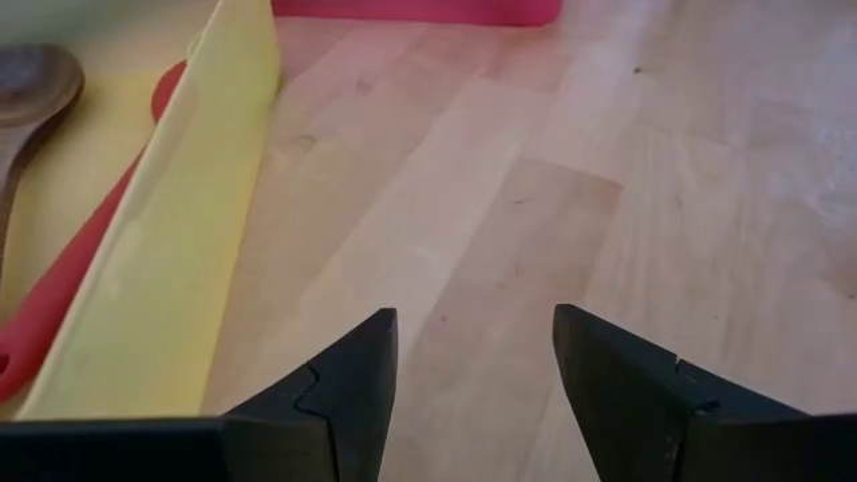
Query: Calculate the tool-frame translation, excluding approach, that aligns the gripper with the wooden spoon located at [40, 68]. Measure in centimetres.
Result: The gripper should go 21.9 centimetres to the left and 6.6 centimetres up.
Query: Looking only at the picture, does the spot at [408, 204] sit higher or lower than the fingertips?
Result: In the picture, the spot at [408, 204] appears higher than the fingertips.
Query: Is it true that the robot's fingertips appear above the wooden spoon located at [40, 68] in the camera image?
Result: No.
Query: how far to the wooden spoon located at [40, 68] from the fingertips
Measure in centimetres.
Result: My estimate: 27.4 centimetres.
